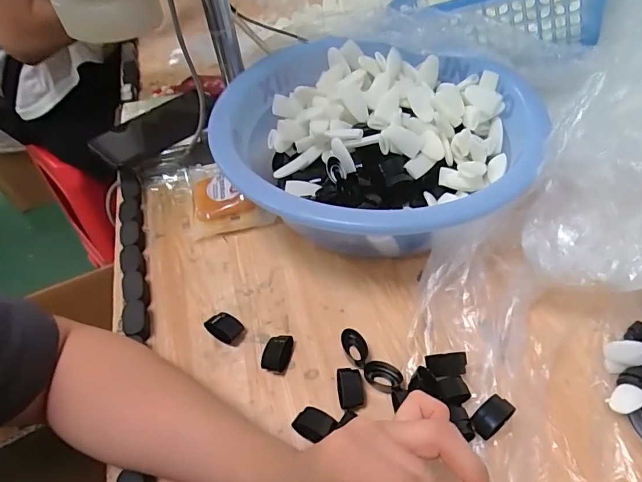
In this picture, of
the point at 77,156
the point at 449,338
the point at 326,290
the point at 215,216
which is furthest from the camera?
the point at 77,156

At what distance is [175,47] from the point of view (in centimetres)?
83.0

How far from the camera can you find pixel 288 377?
0.38 meters

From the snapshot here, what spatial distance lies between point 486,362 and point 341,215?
176 mm

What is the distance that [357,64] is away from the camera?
0.56 metres

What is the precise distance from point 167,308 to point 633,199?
0.45 metres

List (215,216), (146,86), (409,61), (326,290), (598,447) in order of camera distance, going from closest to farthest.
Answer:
(598,447)
(326,290)
(215,216)
(409,61)
(146,86)

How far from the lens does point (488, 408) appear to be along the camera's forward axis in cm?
31.1

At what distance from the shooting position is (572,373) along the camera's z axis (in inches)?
13.58

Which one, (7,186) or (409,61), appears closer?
(409,61)

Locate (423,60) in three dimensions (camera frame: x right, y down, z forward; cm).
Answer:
(13.6, -23.8, 55.4)

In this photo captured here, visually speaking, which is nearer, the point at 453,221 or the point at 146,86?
the point at 453,221

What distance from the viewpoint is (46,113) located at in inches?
34.42

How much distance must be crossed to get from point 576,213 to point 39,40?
30.52 inches

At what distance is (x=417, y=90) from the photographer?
20.38 inches

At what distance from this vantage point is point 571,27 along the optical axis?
481 mm

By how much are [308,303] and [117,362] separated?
0.556ft

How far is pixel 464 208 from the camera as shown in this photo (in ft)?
1.11

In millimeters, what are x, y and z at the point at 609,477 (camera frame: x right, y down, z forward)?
(205, 168, 281)

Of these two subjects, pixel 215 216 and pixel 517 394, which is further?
pixel 215 216

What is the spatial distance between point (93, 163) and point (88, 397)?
28.28 inches

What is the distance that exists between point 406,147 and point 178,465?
37.6 cm

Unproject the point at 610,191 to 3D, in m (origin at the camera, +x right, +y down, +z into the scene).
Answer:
(0.269, -0.046, 0.369)
